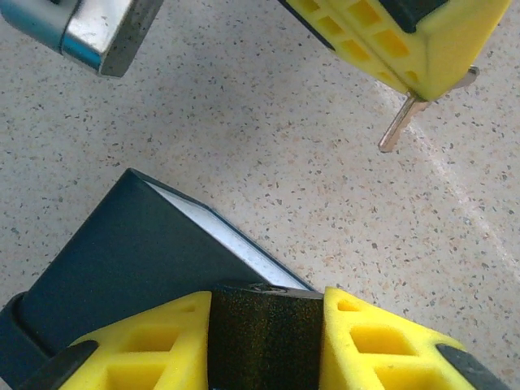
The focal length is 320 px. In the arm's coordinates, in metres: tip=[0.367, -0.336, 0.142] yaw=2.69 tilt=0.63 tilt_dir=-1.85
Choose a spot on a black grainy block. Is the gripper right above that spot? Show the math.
Black grainy block: at (264, 342)
Where the gripper would land: (264, 310)
Gap right in the picture ~ 0.002 m
Gap up in the picture ~ -0.002 m
Picture right, in the arm's axes = (cos(yaw), sin(yaw)) = (cos(2.69), sin(2.69)) = (-0.900, 0.436)
Picture up, in the arm's axes = (-sin(yaw), cos(yaw)) = (-0.436, -0.900)
Move = gap right * picture right + gap up * picture up = 0.002 * (-0.900, 0.436) + (-0.002) * (-0.436, -0.900) = (-0.001, 0.003) m
New position = tip + move = (0.367, -0.336) + (-0.001, 0.003) = (0.366, -0.333) m
Distance to move = sqrt((-0.001)**2 + 0.003**2) = 0.003 m
Lined up (within 0.02 m)? 0.003 < 0.02, so yes
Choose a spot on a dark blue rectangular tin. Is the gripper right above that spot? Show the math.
Dark blue rectangular tin: at (123, 277)
Where the gripper would land: (264, 310)
Gap right in the picture ~ -0.044 m
Gap up in the picture ~ 0.009 m
Picture right, in the arm's axes = (cos(yaw), sin(yaw)) = (cos(2.69), sin(2.69)) = (-0.900, 0.436)
Picture up, in the arm's axes = (-sin(yaw), cos(yaw)) = (-0.436, -0.900)
Move = gap right * picture right + gap up * picture up = -0.044 * (-0.900, 0.436) + 0.009 * (-0.436, -0.900) = (0.036, -0.027) m
New position = tip + move = (0.367, -0.336) + (0.036, -0.027) = (0.403, -0.363) m
Distance to move = sqrt(0.036**2 + (-0.027)**2) = 0.045 m
Lined up (within 0.02 m)? 0.045 >= 0.02, so no
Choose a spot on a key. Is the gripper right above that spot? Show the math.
Key: at (402, 122)
Where the gripper would land: (264, 310)
Gap right in the picture ~ 0.045 m
Gap up in the picture ~ 0.060 m
Picture right, in the arm's axes = (cos(yaw), sin(yaw)) = (cos(2.69), sin(2.69)) = (-0.900, 0.436)
Picture up, in the arm's axes = (-sin(yaw), cos(yaw)) = (-0.436, -0.900)
Move = gap right * picture right + gap up * picture up = 0.045 * (-0.900, 0.436) + 0.060 * (-0.436, -0.900) = (-0.067, -0.034) m
New position = tip + move = (0.367, -0.336) + (-0.067, -0.034) = (0.300, -0.370) m
Distance to move = sqrt((-0.067)**2 + (-0.034)**2) = 0.075 m
Lined up (within 0.02 m)? 0.075 >= 0.02, so no
